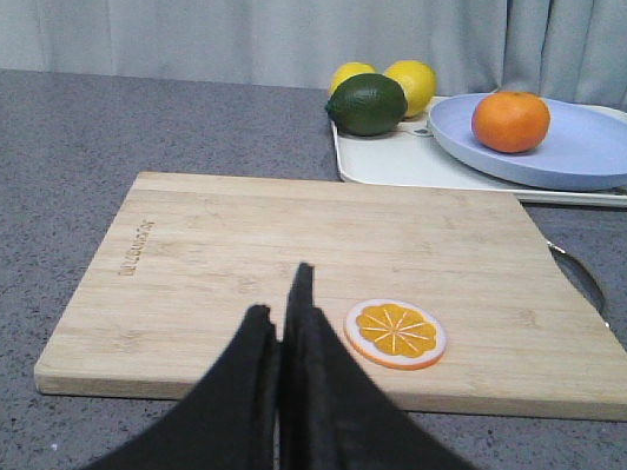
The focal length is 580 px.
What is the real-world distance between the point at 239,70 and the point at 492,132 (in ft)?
1.164

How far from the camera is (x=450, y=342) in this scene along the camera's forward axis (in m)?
0.343

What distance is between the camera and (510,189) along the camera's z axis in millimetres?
559

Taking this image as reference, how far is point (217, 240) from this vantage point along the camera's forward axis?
412 mm

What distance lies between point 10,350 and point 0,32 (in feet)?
1.884

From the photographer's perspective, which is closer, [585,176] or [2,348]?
[2,348]

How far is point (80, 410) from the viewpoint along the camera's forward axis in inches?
11.69

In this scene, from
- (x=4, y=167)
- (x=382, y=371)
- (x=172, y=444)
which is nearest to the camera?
(x=172, y=444)

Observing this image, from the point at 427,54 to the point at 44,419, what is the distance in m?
0.660

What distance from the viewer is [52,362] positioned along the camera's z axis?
11.85 inches

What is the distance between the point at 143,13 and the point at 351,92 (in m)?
0.313

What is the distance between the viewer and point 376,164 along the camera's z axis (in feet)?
1.923

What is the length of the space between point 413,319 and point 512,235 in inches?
5.92

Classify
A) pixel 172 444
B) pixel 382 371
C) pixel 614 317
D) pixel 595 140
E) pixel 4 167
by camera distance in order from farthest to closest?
1. pixel 595 140
2. pixel 4 167
3. pixel 614 317
4. pixel 382 371
5. pixel 172 444

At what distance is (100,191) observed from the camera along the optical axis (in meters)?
0.496

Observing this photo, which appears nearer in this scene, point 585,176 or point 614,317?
point 614,317

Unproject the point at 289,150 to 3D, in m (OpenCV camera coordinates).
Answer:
(-0.025, -0.089, 0.603)

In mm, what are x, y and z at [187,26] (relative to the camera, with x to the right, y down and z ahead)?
(-163, -271, 741)

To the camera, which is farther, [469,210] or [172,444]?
[469,210]

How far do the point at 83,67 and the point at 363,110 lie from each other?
404 millimetres

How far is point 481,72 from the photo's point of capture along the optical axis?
0.794 metres

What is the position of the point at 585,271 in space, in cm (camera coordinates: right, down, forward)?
(20.2, 2.7, 44.4)

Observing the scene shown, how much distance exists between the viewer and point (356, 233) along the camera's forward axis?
1.431ft
